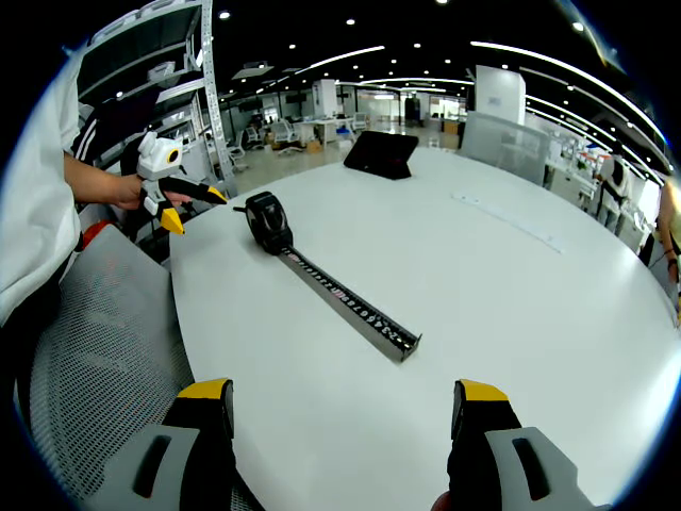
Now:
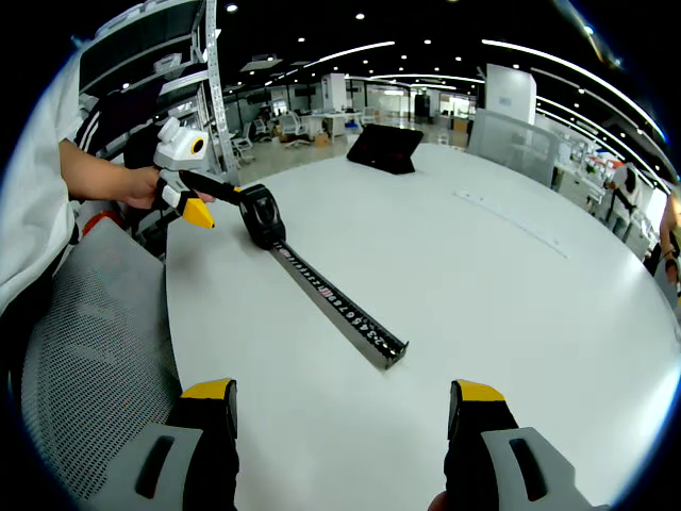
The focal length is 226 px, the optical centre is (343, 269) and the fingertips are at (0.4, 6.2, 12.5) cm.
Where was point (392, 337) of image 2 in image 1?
[405, 331]
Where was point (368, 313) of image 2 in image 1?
[381, 311]
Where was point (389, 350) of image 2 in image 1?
[404, 344]
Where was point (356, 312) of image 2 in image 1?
[370, 310]
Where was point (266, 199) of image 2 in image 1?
[274, 206]
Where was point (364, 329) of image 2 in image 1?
[378, 326]
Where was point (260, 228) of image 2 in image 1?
[268, 234]
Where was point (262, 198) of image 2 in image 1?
[270, 205]
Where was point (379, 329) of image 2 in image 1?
[392, 325]
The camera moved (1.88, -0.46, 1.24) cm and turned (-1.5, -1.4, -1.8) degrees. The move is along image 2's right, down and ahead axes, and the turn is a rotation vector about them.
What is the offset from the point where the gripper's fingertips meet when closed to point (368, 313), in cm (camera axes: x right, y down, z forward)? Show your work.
Same point in image 1: (381, 311)
Lens distortion: small
With the camera's turn undone = (381, 311) rotated by (1.5, 1.4, 1.8) degrees = (385, 306)
Parallax in x = 385 - 368 = 17 px
Pixels from centre = 385 - 343 = 42 px
Depth = (focal length × move right - pixels from centre × move ahead) / parallax = (226 × 1.88 - 42 × 1.24) / 17 = (424.88 - 52.08) / 17 = 372.8 / 17 = 21.9 cm
Right of the camera = (x - centre x) × depth / focal length = (368 - 343) × 21.9 / 226 = 2.4 cm
Down from the camera = (y - centre y) × depth / focal length = (313 - 269) × 21.9 / 226 = 4.3 cm
From the fingertips = (right, down, depth) - fingertips = (2.4, 4.3, 21.9) - (0.4, 6.2, 12.5) = (2.0, -1.9, 9.4) cm
Between the fingers? no
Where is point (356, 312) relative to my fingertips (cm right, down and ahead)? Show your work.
Same point in image 1: (370, 310)
Lens distortion: small
With the camera's turn undone = (370, 310) rotated by (1.5, 1.4, 1.8) degrees = (374, 305)
Parallax in x = 374 - 356 = 18 px
Pixels from centre = 374 - 343 = 31 px
Depth = (focal length × move right - pixels from centre × move ahead) / parallax = (226 × 1.88 - 31 × 1.24) / 18 = (424.88 - 38.44) / 18 = 386.44 / 18 = 21.5 cm
Right of the camera = (x - centre x) × depth / focal length = (356 - 343) × 21.5 / 226 = 1.2 cm
Down from the camera = (y - centre y) × depth / focal length = (312 - 269) × 21.5 / 226 = 4.1 cm
From the fingertips = (right, down, depth) - fingertips = (1.2, 4.1, 21.5) - (0.4, 6.2, 12.5) = (0.8, -2.1, 9.0) cm
Between the fingers? no
